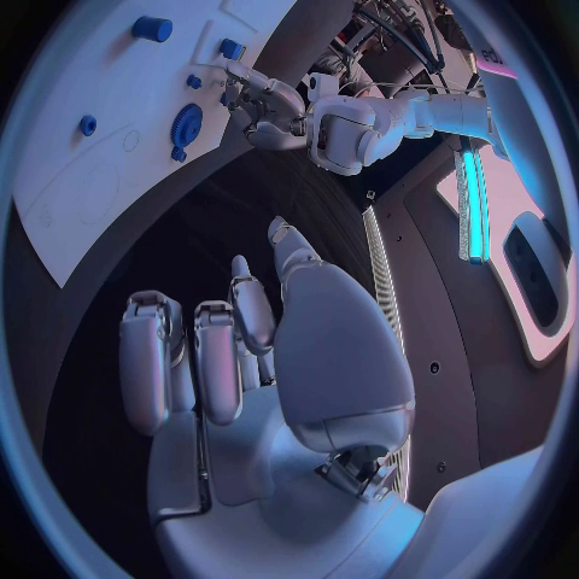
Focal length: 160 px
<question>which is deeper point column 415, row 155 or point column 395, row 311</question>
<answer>Point column 415, row 155.</answer>
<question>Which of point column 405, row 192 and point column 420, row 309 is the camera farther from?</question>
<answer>Point column 405, row 192.</answer>
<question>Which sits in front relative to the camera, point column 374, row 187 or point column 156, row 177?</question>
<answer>Point column 156, row 177.</answer>
